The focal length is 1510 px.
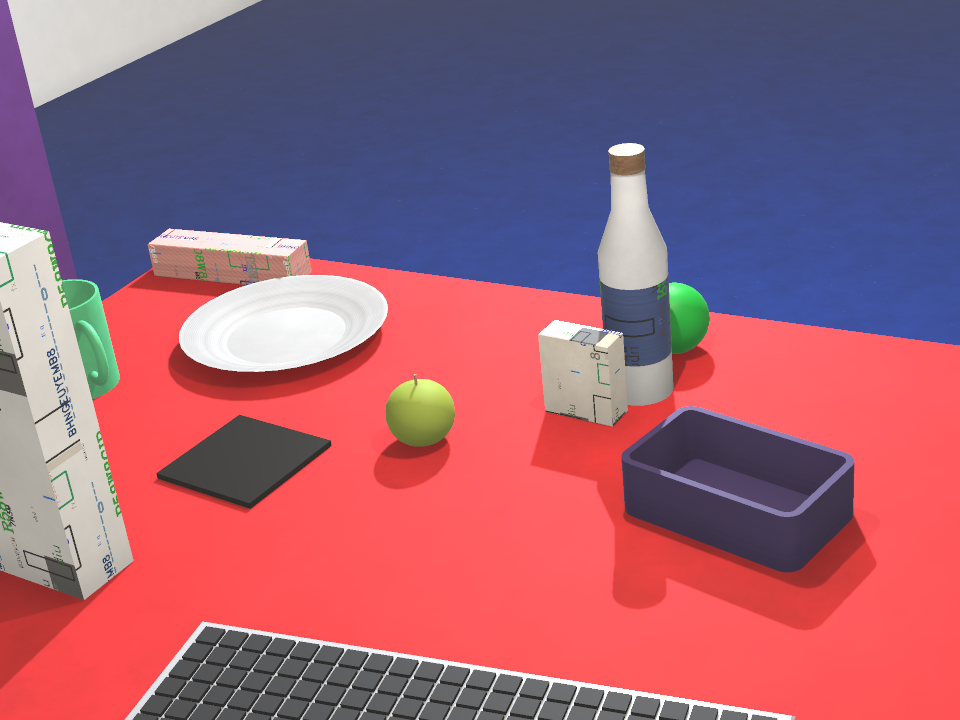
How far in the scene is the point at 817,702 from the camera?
0.99 meters

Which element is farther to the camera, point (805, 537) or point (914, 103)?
point (914, 103)

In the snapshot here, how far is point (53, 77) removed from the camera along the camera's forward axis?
448.8 cm

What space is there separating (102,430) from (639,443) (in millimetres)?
521

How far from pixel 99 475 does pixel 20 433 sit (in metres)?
0.08

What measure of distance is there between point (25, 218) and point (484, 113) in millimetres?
2292

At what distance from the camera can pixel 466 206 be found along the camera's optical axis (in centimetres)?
344.5

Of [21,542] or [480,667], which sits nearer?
[480,667]

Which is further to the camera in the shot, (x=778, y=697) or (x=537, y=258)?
(x=537, y=258)

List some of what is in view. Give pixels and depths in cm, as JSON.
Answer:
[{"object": "box", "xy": [583, 372], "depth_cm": 130.6}, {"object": "tile", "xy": [244, 460], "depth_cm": 131.9}]

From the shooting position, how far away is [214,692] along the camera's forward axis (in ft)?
3.38

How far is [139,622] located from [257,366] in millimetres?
378

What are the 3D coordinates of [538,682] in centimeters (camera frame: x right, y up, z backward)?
(3.9, -21.5, -100.7)

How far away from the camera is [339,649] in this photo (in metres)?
1.06

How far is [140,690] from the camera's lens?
1.07 metres

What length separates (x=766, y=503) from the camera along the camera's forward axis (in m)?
1.19

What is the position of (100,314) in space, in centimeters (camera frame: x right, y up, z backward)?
(-36.4, 4.4, -144.7)

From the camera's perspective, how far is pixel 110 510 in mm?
1176
